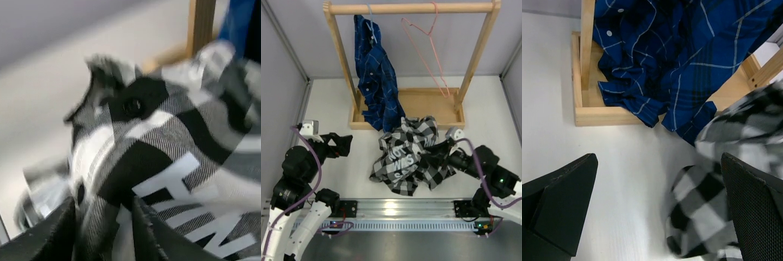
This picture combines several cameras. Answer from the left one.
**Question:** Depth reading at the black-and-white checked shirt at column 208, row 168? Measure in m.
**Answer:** Roughly 0.147 m.

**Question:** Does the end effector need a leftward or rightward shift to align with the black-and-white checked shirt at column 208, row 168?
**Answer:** Easy: right.

